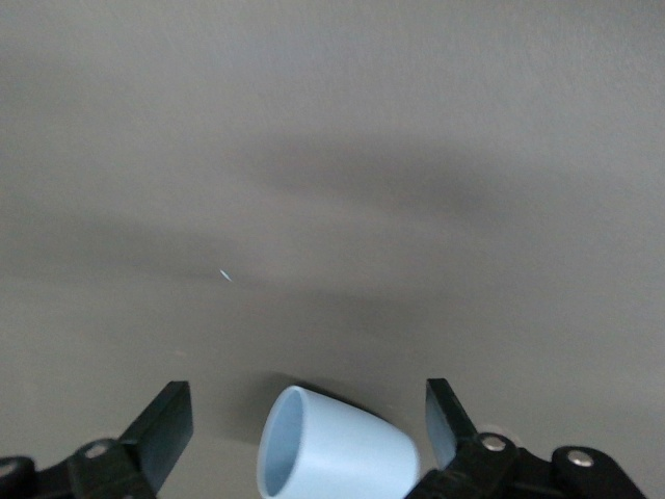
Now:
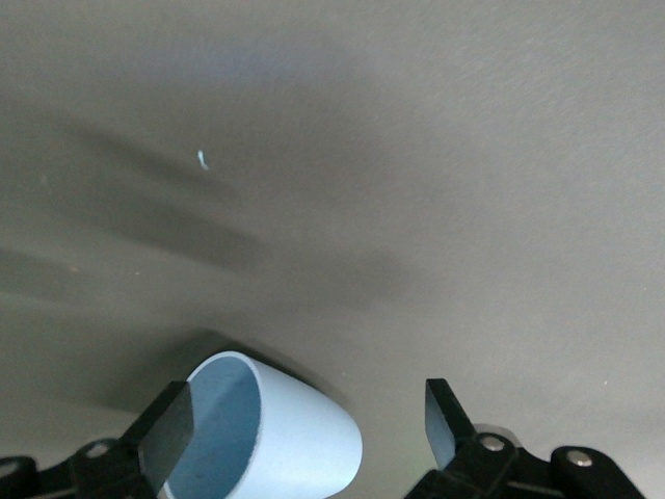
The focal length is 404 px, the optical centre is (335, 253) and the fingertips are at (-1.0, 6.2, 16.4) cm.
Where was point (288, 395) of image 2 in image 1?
[330, 417]
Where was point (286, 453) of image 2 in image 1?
[329, 459]
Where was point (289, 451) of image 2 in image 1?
[332, 458]
